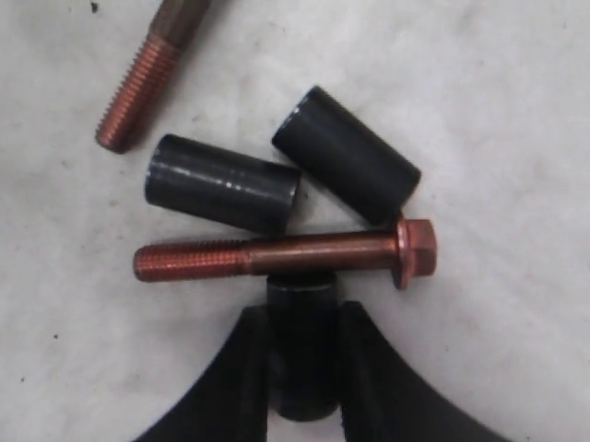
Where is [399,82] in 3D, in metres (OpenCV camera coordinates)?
(0.023, -0.027, 0.102)

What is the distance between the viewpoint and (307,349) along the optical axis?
0.339 ft

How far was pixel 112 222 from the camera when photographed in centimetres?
11.0

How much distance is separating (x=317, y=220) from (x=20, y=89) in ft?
0.242

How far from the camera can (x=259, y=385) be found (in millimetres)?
88

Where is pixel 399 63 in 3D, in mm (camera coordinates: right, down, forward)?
(23, -31, 102)

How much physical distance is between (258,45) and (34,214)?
0.066 metres

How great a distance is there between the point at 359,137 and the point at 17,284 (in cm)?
8.9

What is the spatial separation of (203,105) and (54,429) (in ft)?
0.299

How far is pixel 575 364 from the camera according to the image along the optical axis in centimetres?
11.3

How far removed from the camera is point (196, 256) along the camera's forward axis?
0.105 m

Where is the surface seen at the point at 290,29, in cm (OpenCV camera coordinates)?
(-0.2, -3.9, 10.1)

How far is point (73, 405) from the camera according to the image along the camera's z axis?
115 mm

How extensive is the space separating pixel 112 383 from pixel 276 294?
0.050 m

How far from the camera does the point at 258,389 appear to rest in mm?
86

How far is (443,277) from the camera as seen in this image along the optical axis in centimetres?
11.1

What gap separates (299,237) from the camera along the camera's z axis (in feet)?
0.350

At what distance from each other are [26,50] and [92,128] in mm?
21
